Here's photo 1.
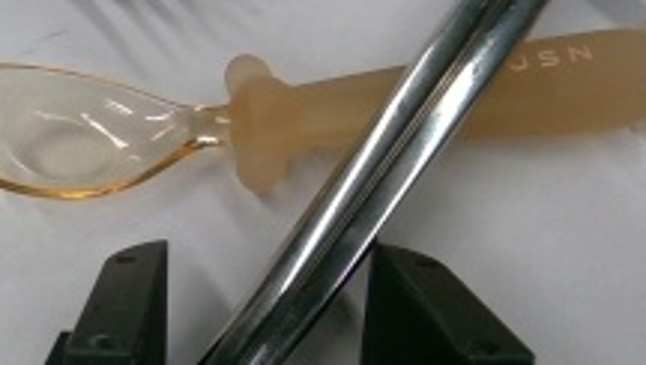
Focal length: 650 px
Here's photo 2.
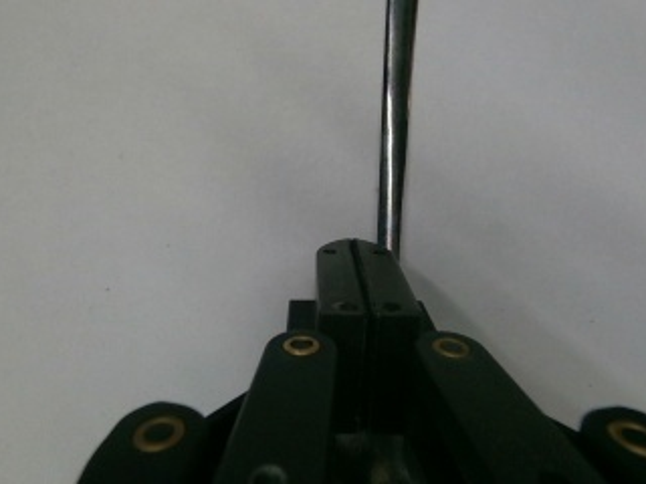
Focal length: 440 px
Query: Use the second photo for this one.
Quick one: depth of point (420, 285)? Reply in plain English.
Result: As far as I can tell, point (420, 285) is 0.111 m from the camera.
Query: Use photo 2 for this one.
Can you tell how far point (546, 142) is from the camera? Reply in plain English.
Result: The distance between the lens and point (546, 142) is 0.125 m.
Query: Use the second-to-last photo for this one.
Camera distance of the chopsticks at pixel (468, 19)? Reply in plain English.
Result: From where the picture was taken, the chopsticks at pixel (468, 19) are about 0.115 m away.
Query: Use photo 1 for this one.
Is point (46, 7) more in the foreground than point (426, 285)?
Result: no
